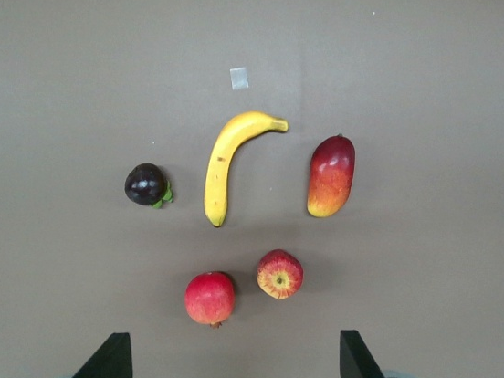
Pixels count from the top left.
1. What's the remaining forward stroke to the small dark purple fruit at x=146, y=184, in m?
In the gripper's forward direction, the gap from the tips to the small dark purple fruit at x=146, y=184 measures 0.347 metres.
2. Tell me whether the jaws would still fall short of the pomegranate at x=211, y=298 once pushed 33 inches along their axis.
no
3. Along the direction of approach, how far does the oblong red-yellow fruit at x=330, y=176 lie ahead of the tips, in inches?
Measured along the approach axis, the fingertips are short of the oblong red-yellow fruit at x=330, y=176 by 13.3 inches.
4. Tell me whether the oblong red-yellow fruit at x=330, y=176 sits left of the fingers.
no
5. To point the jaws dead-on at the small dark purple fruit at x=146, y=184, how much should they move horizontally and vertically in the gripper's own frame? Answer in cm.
To line the gripper up with the small dark purple fruit at x=146, y=184 in its own frame, it should move 15.3 centimetres left and 6.2 centimetres up.
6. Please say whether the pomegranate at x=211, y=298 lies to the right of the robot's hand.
no
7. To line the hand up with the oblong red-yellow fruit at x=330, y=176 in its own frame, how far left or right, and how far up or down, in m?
Aligning the claw with the oblong red-yellow fruit at x=330, y=176 in the end effector's frame takes 0.108 metres right and 0.074 metres up.
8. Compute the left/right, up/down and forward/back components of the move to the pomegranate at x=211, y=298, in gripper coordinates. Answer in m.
Using the gripper's own axes, the move from the fingertips to the pomegranate at x=211, y=298 is 0.062 metres left, 0.105 metres down and 0.349 metres forward.
